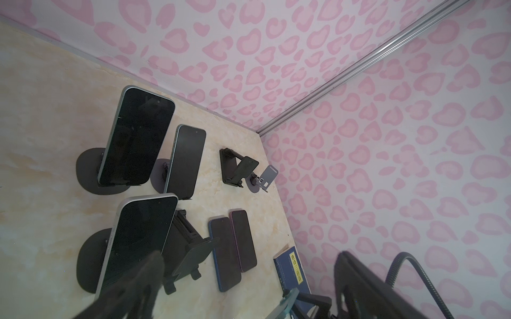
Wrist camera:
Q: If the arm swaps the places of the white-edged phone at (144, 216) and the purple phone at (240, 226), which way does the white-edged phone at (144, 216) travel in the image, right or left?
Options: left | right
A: right
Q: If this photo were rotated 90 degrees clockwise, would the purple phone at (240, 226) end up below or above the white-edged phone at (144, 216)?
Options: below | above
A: below
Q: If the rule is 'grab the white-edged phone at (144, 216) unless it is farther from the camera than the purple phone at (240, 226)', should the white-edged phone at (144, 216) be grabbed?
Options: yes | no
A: yes
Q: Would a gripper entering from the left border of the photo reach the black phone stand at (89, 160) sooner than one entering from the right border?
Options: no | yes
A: yes
